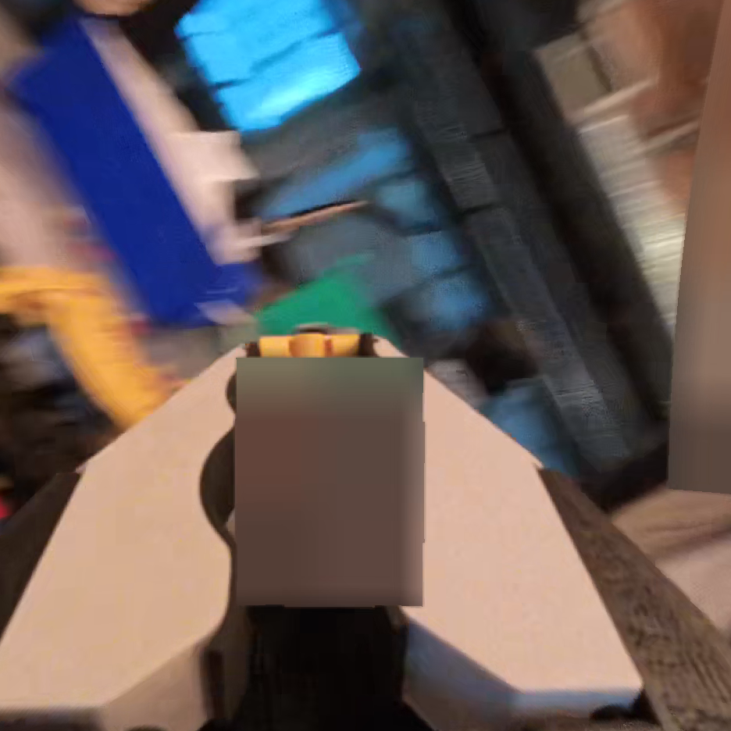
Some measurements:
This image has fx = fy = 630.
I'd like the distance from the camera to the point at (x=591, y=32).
about 3.651 m

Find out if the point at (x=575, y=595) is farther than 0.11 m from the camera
no

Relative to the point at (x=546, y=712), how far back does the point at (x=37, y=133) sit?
about 0.524 m

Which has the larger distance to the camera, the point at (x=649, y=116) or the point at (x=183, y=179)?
the point at (x=649, y=116)

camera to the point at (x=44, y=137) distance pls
about 0.586 m

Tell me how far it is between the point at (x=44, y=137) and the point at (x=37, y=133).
about 0.008 m

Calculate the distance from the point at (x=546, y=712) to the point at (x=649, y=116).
about 4.634 m

